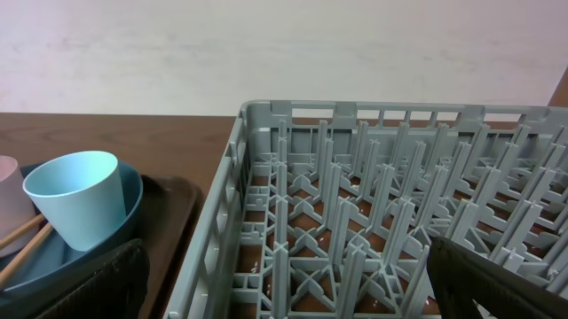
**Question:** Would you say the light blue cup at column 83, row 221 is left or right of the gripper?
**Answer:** left

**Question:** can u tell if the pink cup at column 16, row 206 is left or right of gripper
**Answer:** left

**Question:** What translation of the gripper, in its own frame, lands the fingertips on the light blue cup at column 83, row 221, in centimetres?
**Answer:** 18.5 centimetres left, 9.3 centimetres down and 14.5 centimetres forward

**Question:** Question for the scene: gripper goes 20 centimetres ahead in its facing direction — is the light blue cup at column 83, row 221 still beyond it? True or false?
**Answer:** false

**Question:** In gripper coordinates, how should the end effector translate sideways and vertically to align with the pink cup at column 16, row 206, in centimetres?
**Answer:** 25.6 centimetres left and 8.6 centimetres down

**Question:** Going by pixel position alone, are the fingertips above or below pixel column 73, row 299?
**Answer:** above

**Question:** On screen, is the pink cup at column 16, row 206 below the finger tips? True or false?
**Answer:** false

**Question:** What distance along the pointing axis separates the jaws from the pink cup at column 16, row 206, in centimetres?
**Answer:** 15.7 centimetres

